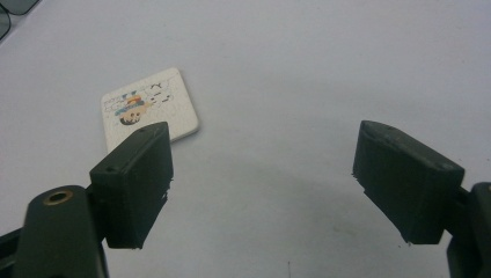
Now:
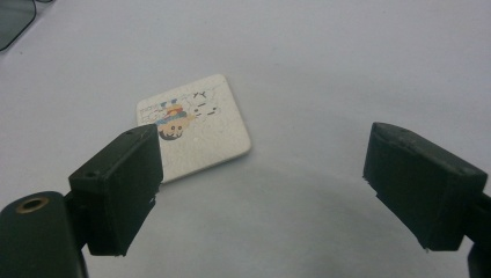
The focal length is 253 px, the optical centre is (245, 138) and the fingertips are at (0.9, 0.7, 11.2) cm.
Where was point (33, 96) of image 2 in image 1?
[8, 98]
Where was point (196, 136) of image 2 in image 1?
[152, 119]
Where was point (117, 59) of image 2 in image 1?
[85, 61]
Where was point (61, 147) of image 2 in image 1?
[34, 140]
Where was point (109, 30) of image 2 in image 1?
[78, 37]
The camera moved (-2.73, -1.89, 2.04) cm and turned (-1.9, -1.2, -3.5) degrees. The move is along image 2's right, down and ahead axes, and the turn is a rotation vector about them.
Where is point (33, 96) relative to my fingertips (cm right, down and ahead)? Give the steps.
Match in image 1: (8, 98)
Lens distortion: small
With the camera's turn undone = (8, 98) rotated by (1.9, 1.2, 3.5) degrees = (19, 76)
Shift in y = 76 - 96 = -20 px
Pixels from centre = 76 - 138 = -62 px
Depth = (focal length * move down - pixels from centre * move ahead) / shift = (253 * (-1.89) - (-62) * 2.04) / (-20) = (-478.17 - (-126.48)) / (-20) = -351.69 / (-20) = 17.6 cm
Right of the camera: about -14.9 cm
Down from the camera: about -3.0 cm
Offset = (right, down, depth) - fingertips = (-14.9, -3.0, 17.6) - (0.9, 0.7, 11.2) = (-15.8, -3.7, 6.4) cm
If I closed now, would that point be between the fingertips? no
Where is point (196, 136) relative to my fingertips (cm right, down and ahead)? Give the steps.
Match in image 1: (152, 119)
Lens distortion: small
With the camera's turn undone = (152, 119) rotated by (1.9, 1.2, 3.5) degrees = (159, 105)
Shift in x = 159 - 196 = -37 px
Pixels from centre = 159 - 245 = -86 px
Depth = (focal length * move right - pixels from centre * move ahead) / shift = (253 * (-2.73) - (-86) * 2.04) / (-37) = (-690.69 - (-175.44)) / (-37) = -515.25 / (-37) = 13.9 cm
Right of the camera = (x - centre x) * depth / focal length = (196 - 245) * 13.9 / 253 = -2.7 cm
Down from the camera = (y - centre y) * depth / focal length = (136 - 138) * 13.9 / 253 = -0.1 cm
Offset = (right, down, depth) - fingertips = (-2.7, -0.1, 13.9) - (0.9, 0.7, 11.2) = (-3.6, -0.8, 2.7) cm
If I closed now, would that point be between the fingertips? no
